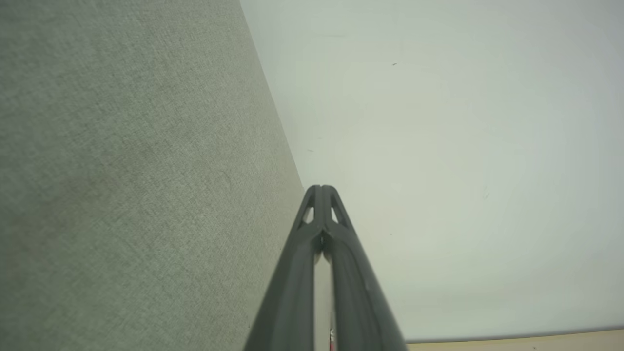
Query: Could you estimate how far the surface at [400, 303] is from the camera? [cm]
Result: 102.0 centimetres
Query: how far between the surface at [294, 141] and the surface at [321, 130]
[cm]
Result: 8.0 centimetres
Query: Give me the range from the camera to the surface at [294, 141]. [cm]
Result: 65.5 centimetres
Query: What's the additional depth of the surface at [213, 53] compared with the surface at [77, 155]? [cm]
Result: 12.7 centimetres
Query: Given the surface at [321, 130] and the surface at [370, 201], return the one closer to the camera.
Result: The surface at [321, 130]
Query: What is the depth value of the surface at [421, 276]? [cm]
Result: 89.5 centimetres
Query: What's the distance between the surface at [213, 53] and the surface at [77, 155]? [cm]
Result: 17.7 centimetres
